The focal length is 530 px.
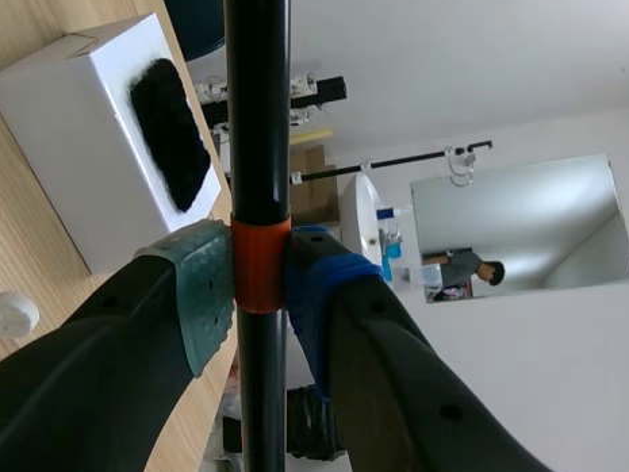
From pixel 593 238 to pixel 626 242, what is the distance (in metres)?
0.144

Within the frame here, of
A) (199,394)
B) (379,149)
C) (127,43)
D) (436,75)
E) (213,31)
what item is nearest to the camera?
(127,43)

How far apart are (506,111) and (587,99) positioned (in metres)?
0.366

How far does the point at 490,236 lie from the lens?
258.9cm

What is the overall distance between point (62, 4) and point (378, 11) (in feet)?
4.994

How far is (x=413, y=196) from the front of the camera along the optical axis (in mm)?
2691

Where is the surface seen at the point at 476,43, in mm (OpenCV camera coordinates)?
(604, -715, 1959)

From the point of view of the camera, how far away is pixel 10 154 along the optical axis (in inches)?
12.90

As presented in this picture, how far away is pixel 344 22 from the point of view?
1787mm

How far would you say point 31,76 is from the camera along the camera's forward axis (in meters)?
0.303

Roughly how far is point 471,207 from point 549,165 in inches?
16.65

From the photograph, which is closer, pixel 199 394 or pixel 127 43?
pixel 127 43

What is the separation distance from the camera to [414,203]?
268.5cm

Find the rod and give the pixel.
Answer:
(256, 96)

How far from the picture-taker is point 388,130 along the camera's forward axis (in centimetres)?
256.2

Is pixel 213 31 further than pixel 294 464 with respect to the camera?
No

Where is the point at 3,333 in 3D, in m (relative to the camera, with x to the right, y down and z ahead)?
(-0.153, 0.048, 0.257)

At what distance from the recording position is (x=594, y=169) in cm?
252.1
